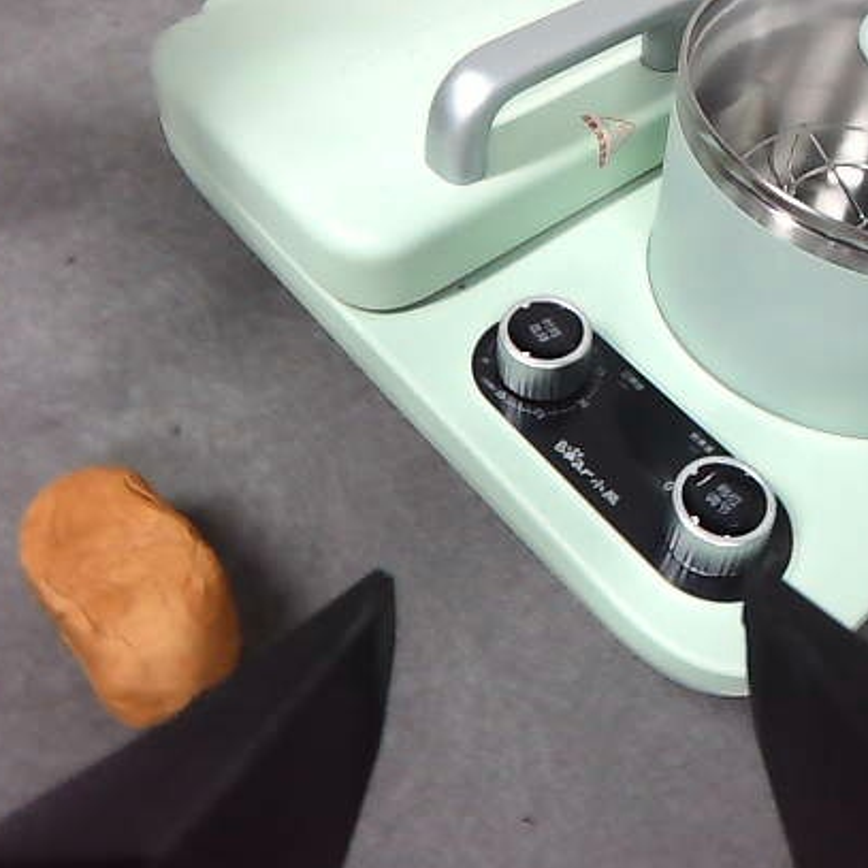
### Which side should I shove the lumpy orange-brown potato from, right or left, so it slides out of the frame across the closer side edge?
Right.

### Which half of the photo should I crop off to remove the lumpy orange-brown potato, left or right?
Left.

